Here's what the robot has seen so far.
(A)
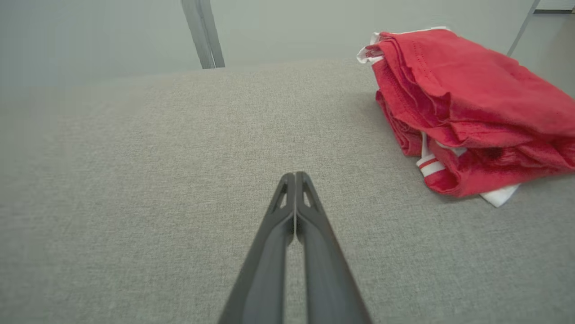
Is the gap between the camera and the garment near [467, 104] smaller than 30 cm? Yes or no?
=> Yes
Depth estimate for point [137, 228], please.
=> Approx. 16.6 cm
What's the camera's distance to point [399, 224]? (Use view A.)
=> Approx. 15.9 cm
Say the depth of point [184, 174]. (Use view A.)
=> Approx. 20.0 cm
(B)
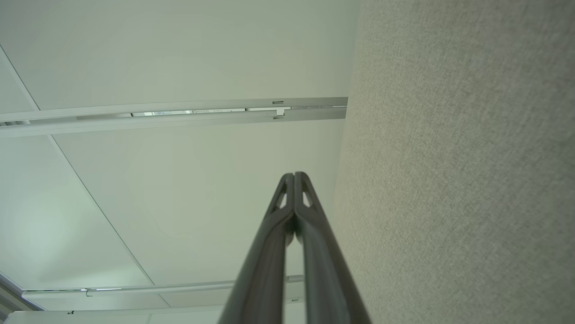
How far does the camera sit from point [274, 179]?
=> Approx. 86.4 cm
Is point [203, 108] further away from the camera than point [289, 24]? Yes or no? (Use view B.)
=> Yes
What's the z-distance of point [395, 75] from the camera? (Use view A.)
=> Approx. 19.5 cm
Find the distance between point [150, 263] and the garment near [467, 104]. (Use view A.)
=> Approx. 24.2 cm
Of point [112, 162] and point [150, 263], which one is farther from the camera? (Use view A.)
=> Point [112, 162]
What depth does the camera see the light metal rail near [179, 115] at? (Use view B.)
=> Approx. 69.3 cm
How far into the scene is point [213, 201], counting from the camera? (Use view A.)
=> Approx. 17.9 cm
